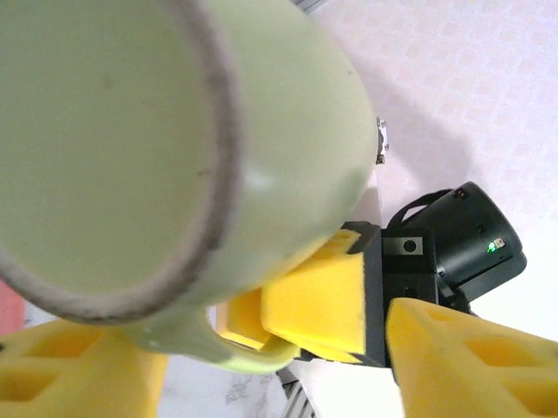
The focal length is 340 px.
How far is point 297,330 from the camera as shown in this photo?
0.108m

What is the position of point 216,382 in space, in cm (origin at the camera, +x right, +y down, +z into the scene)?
(-9.3, 26.6, 51.5)

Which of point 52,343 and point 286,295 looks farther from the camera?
point 286,295

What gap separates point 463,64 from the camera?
0.636m

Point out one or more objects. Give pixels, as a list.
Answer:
- handle (231, 353)

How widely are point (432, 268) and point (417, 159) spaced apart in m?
0.549

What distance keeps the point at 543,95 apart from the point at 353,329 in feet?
2.290

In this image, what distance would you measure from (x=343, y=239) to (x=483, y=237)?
0.419 feet

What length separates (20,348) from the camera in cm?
6.3

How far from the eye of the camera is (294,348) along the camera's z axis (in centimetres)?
11.5

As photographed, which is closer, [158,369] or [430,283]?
[158,369]

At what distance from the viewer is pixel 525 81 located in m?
0.603

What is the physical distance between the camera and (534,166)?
60.2 cm

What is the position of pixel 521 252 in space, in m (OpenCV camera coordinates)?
(0.161, 0.029, 0.223)

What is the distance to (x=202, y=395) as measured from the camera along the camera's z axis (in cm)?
47.6

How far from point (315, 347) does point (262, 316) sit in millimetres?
22

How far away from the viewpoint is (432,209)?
0.236 m
